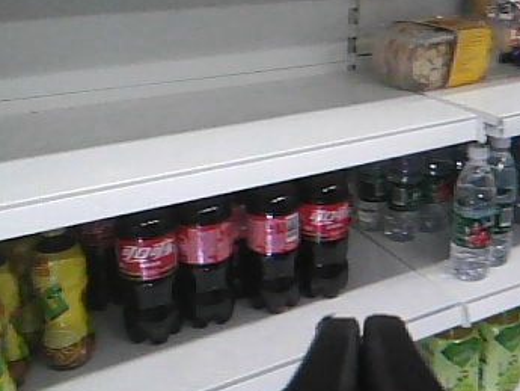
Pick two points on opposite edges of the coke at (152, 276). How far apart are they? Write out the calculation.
True size ≈ 6.7 cm
Edge pixels: (121, 278), (173, 275)
Size in pixels = sqrt((173 - 121)^2 + (278 - 275)^2) = 52 px
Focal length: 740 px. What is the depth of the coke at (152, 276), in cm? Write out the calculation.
Depth = focal length * true size / size in pixels = 740 * 6.7 / 52 = 95.3 cm
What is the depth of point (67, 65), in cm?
104.5
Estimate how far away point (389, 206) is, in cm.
132.5
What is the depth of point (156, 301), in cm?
100.2
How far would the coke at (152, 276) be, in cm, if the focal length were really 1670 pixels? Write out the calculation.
Depth = focal length * true size / size in pixels = 1670 * 6.7 / 52 = 215.2 cm
